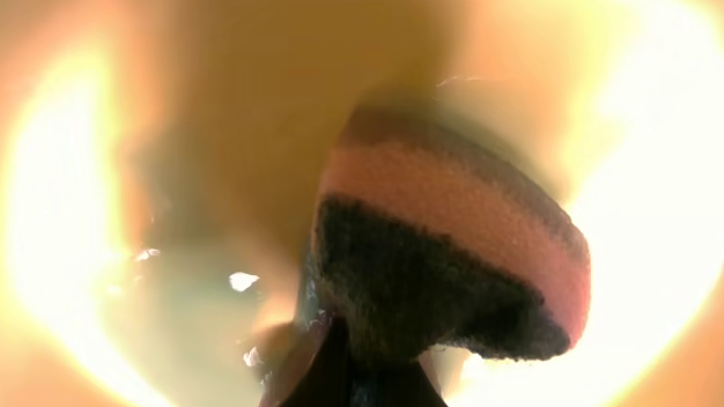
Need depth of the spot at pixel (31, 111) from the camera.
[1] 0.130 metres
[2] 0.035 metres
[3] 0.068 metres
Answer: 3
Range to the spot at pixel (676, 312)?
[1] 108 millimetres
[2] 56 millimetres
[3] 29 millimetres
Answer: 1
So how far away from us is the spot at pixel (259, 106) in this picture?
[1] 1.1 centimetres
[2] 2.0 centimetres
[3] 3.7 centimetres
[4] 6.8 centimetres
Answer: 4
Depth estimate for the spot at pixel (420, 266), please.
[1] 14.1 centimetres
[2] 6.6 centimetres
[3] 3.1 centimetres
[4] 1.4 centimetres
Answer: 2
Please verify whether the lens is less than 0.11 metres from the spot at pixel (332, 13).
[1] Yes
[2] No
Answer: 1
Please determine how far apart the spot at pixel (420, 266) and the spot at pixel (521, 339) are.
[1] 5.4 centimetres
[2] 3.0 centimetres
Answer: 2
